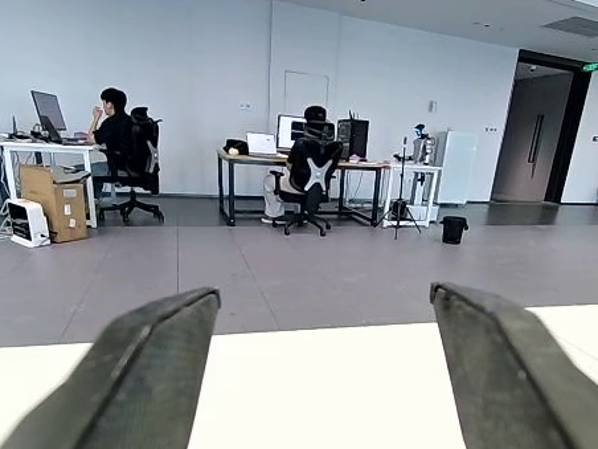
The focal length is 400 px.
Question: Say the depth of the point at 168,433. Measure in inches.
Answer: 2.9 in from the camera.

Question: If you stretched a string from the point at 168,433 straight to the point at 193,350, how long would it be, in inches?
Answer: Best guess: 0.7 in.

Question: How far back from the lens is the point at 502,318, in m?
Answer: Close to 0.068 m.

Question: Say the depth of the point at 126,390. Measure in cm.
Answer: 6.2 cm or so.

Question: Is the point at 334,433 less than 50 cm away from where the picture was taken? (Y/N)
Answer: Y

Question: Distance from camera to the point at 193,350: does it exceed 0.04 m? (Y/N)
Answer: Y

